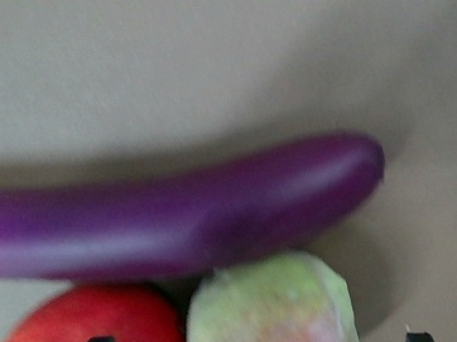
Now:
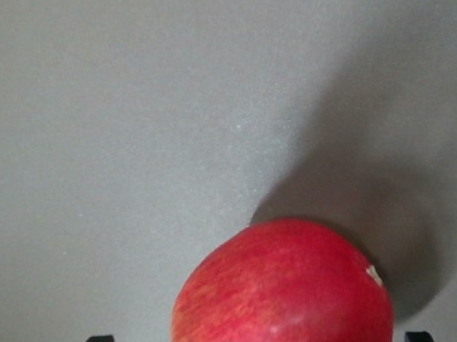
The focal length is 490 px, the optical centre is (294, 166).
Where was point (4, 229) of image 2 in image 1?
out of view
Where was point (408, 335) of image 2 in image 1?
on the gripper
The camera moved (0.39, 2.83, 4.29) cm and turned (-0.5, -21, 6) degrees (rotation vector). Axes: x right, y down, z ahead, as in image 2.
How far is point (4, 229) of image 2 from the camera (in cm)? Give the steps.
Match in image 1: out of view, so can't triangulate
Depth by eye ≈ 25.2 cm
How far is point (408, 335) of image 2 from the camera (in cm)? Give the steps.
Match in image 1: it moves with the camera, so can't triangulate
Depth by eye ≈ 14.6 cm
